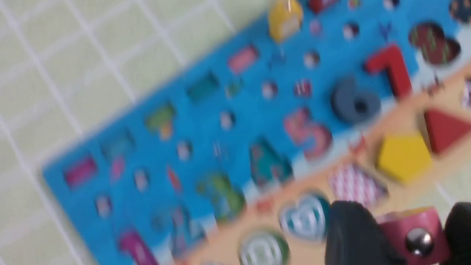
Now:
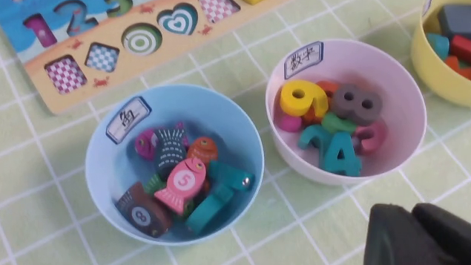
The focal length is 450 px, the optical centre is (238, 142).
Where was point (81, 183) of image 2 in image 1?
out of view
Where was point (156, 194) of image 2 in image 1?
out of view
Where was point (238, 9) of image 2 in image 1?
[384, 193]
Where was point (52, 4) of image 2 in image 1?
[146, 212]
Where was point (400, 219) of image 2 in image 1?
on the gripper
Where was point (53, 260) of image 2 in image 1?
out of view
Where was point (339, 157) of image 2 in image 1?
out of view
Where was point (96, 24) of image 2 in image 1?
[204, 236]
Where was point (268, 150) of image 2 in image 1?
out of view
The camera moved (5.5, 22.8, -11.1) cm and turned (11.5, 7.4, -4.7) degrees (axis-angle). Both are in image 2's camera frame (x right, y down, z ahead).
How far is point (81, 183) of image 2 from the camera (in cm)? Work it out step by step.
In image 1: out of view, so can't triangulate
Depth by eye ≈ 34.2 cm
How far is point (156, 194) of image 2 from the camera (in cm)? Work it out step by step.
In image 1: out of view, so can't triangulate
Depth by eye ≈ 31.3 cm
